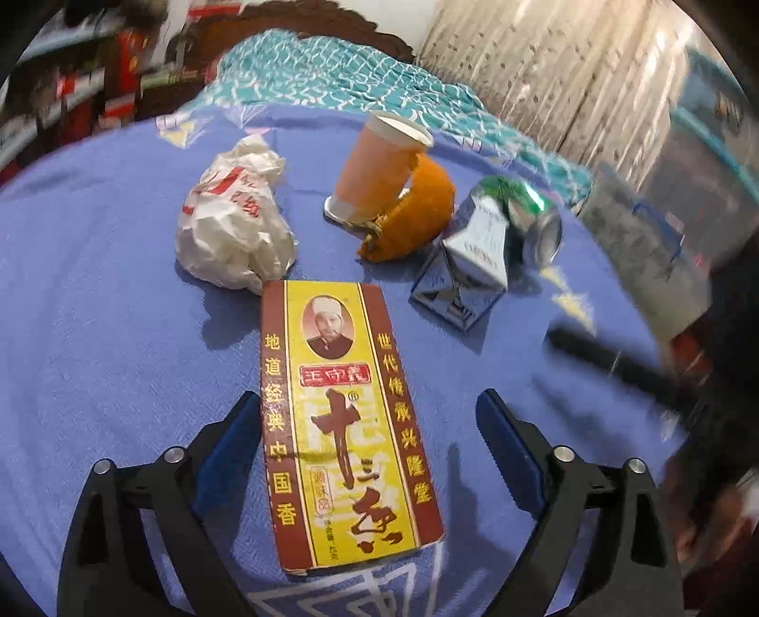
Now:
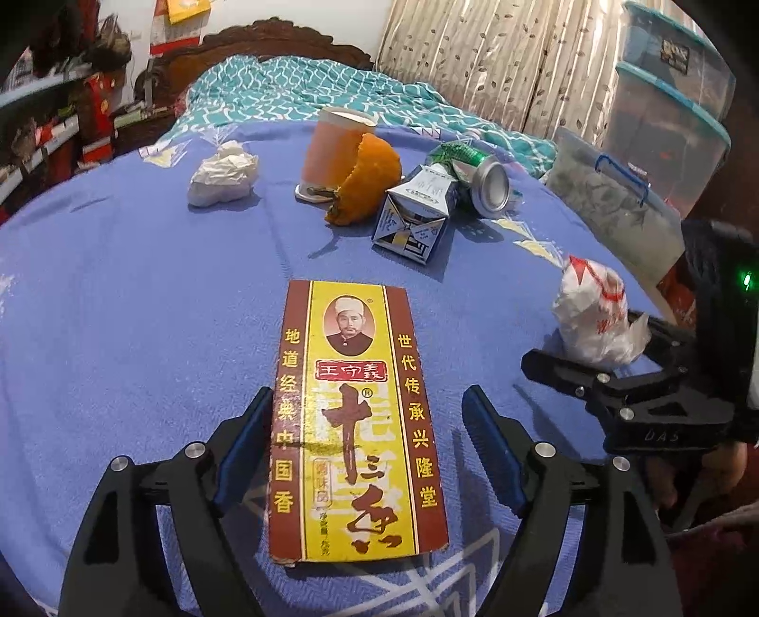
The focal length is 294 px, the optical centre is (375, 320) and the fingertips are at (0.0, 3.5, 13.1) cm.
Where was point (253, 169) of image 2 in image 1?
[277, 175]
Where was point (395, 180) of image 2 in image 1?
[446, 220]
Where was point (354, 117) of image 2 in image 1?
[406, 129]
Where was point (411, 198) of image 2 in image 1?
[470, 258]
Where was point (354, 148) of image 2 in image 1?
[401, 168]
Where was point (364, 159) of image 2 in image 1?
[418, 191]
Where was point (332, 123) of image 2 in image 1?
[382, 136]
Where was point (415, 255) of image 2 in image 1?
[457, 320]
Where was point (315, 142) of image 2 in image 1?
[357, 153]
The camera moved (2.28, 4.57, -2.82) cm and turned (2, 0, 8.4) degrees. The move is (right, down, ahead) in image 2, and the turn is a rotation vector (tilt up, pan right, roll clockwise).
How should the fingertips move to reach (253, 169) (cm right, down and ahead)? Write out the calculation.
Same point in image 1: (277, 175)
Lens distortion: too large to triangulate
Estimated depth: about 21.6 cm
Right of the camera: about -10.7 cm
Down from the camera: about -13.2 cm
Offset = (right, down, depth) - fingertips = (-10.7, -13.2, 21.6) - (0.0, 3.5, 13.1) = (-10.7, -16.7, 8.5) cm
Would the fingertips close on that exact spot? no
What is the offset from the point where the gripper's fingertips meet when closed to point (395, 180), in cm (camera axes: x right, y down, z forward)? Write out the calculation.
Same point in image 1: (446, 220)
Lens distortion: too large to triangulate
Estimated depth: about 21.8 cm
Right of the camera: about 1.6 cm
Down from the camera: about -11.3 cm
Offset = (right, down, depth) - fingertips = (1.6, -11.3, 21.8) - (0.0, 3.5, 13.1) = (1.6, -14.8, 8.7) cm
Would the fingertips close on that exact spot? no
